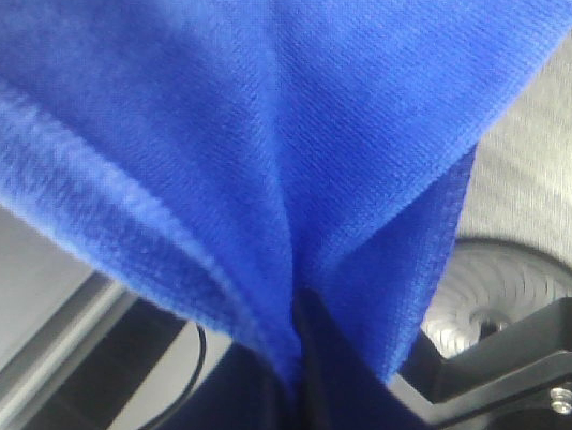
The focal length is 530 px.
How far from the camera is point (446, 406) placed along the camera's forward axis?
0.248 metres

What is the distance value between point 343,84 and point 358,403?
3.11 inches

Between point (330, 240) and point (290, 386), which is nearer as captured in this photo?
point (290, 386)

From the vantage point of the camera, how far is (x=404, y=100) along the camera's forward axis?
0.127 metres

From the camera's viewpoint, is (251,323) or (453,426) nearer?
(251,323)

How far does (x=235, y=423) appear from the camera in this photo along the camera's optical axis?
0.233 feet

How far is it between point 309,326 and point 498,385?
155 mm

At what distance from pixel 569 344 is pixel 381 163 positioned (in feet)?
0.416

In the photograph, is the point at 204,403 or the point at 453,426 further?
the point at 453,426

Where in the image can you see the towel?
[261, 115]

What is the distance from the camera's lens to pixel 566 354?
7.96 inches

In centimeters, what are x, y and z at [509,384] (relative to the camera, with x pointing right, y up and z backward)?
(8.9, -6.7, -21.9)

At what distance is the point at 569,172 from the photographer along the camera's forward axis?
96.7cm

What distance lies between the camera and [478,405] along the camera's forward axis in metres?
0.229

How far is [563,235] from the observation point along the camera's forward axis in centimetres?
103.1

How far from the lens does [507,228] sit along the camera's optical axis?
41.95 inches

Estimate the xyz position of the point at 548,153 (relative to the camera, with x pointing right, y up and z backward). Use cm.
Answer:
(47.0, 11.0, -96.4)

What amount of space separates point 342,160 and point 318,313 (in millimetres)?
40
